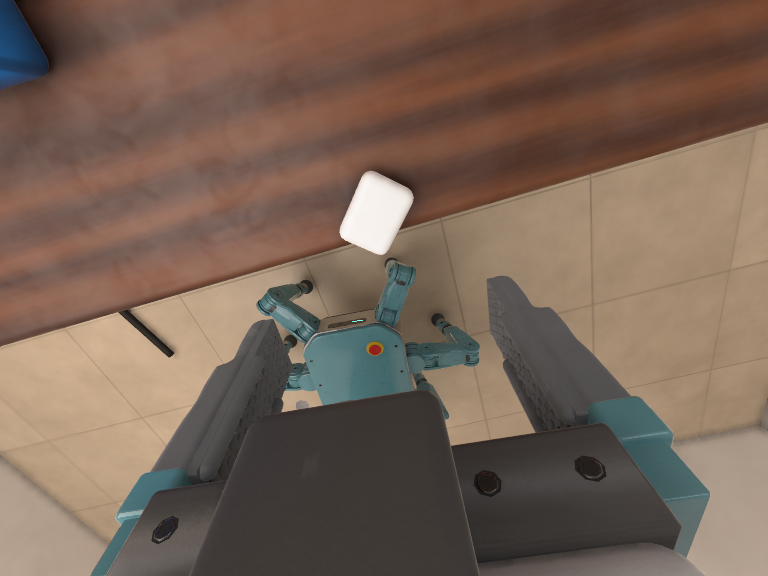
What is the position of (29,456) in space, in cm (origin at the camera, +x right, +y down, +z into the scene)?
(-154.3, 73.4, 149.5)

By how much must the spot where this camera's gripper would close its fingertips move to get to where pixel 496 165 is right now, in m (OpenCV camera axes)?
(0.091, -0.116, 0.121)

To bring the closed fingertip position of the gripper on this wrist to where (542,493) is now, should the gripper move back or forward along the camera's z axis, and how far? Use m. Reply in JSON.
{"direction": "back", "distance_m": 0.100}

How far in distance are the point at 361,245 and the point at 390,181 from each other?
56 millimetres

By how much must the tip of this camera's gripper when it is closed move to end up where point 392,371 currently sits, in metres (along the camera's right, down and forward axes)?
(0.024, 0.222, 0.825)

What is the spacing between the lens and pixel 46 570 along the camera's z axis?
5.029 ft

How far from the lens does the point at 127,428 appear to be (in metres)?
1.431

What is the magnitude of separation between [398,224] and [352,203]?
1.59 inches

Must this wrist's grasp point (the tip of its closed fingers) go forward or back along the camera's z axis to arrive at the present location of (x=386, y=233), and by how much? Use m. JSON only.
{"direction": "forward", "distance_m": 0.122}

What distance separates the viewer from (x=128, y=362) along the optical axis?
1.277 meters

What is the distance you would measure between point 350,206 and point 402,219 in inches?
1.69

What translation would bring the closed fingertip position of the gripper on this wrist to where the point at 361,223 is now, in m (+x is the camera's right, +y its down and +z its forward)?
(-0.018, -0.068, 0.118)

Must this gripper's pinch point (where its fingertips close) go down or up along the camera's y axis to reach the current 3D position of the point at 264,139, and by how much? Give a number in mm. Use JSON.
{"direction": "up", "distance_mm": 132}

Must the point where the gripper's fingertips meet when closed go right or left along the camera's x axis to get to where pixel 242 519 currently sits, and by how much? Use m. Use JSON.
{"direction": "left", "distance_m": 0.017}

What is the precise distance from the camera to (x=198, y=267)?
31.3 centimetres

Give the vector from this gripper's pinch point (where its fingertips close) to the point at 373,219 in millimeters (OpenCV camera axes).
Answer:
(-8, -71, 117)

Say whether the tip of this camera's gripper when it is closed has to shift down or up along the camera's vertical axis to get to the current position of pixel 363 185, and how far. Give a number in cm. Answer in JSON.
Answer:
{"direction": "up", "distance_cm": 9.5}

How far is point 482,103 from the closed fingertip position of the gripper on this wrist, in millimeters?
199

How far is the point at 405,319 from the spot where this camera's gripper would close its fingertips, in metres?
1.067

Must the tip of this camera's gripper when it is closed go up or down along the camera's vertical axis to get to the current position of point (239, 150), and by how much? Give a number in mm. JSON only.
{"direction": "up", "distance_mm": 124}
